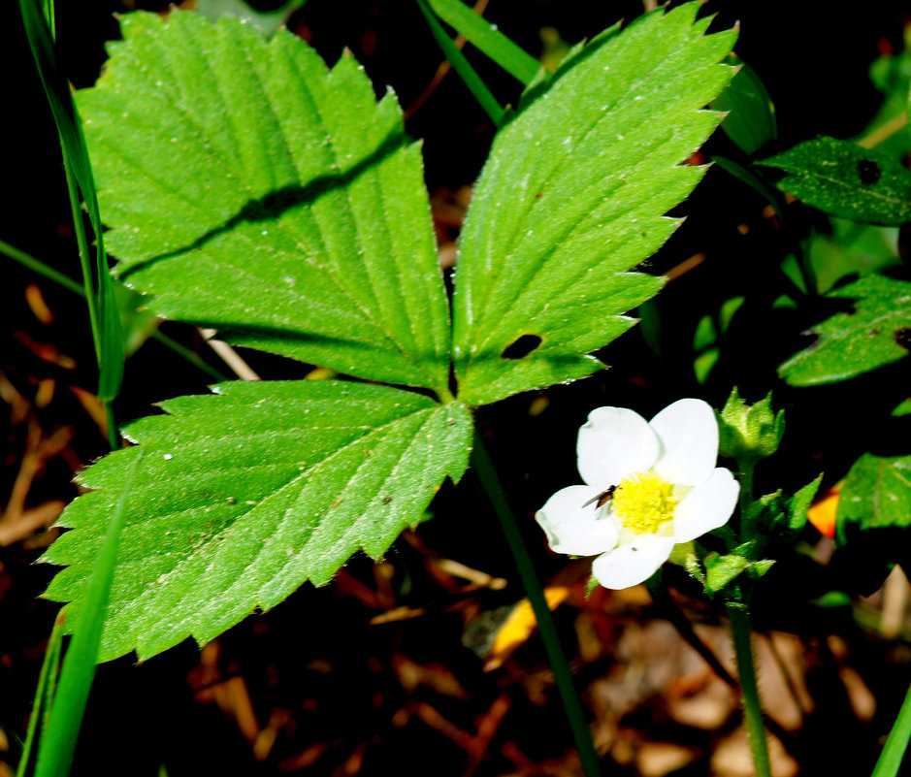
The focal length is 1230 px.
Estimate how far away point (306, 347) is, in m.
0.14
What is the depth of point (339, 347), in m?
0.14
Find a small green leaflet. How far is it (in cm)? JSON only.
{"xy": [254, 502], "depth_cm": 12.9}
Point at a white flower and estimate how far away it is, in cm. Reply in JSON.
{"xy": [641, 491], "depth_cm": 12.1}
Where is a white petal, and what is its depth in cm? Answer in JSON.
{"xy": [577, 523], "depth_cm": 12.4}
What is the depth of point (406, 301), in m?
0.14
